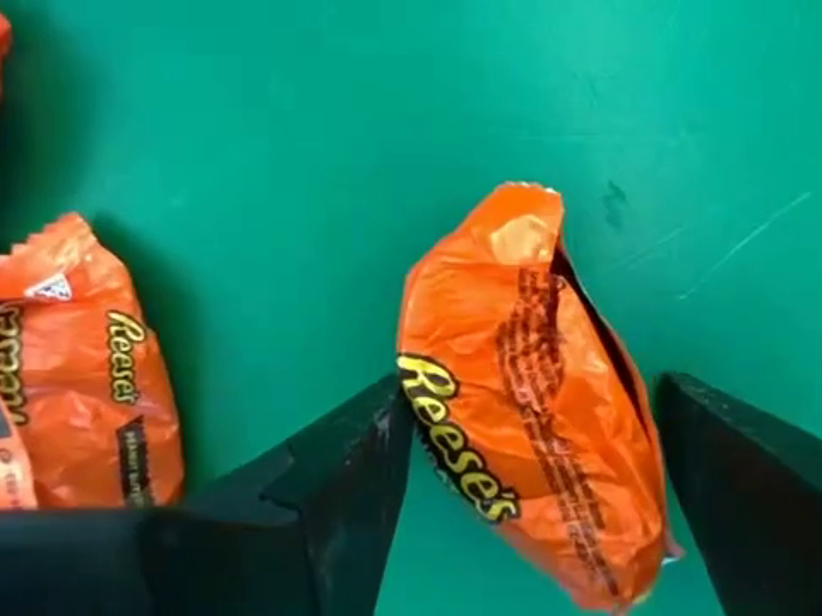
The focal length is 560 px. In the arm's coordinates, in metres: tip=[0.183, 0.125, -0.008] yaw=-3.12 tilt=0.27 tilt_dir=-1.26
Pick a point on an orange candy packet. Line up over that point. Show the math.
Orange candy packet: pixel (519, 377)
Where the gripper would land: (541, 400)
Gap right in the picture ≈ -0.004 m
Gap up in the picture ≈ 0.009 m
Picture right, in the arm's axes = (cos(yaw), sin(yaw)) = (cos(-3.12), sin(-3.12)) = (-1.000, -0.022)
Picture up, in the arm's axes = (-sin(yaw), cos(yaw)) = (0.022, -1.000)
Move = gap right · picture right + gap up · picture up = -0.004 · (-1.000, -0.022) + 0.009 · (0.022, -1.000) = (0.004, -0.009) m
New position = tip + move = (0.183, 0.125) + (0.004, -0.009) = (0.187, 0.116) m
Distance to move = √(0.004² + (-0.009)²) = 0.010 m
Already lined up (within 0.02 m)? 0.010 < 0.02, so yes
